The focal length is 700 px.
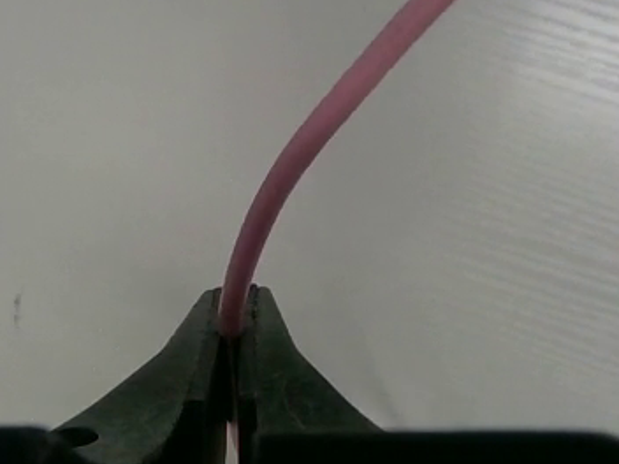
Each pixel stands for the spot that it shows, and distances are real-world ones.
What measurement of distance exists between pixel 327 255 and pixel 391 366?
0.042 metres

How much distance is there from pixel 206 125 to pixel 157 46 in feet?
0.114

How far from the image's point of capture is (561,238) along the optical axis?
8.56 inches

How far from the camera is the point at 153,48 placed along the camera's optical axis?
24.6 centimetres

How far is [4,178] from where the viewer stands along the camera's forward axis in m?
0.264

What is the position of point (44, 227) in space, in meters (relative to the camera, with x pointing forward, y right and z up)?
(0.261, -0.102, 0.002)

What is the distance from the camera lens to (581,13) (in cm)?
21.3

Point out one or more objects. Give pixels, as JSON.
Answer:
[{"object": "cable", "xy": [401, 34]}]

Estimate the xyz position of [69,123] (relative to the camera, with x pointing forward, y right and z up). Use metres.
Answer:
(0.256, -0.091, 0.041)

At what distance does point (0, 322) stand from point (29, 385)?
0.027 meters

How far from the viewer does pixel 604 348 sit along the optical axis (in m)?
0.216

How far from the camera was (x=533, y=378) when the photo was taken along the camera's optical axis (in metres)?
0.222

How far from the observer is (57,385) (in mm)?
264

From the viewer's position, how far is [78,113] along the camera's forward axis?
25.5 cm

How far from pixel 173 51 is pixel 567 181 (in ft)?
0.457

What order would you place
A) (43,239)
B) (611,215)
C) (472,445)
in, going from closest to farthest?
(472,445), (611,215), (43,239)

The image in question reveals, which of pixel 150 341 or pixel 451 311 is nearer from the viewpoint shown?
pixel 451 311

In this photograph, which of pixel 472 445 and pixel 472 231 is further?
pixel 472 231
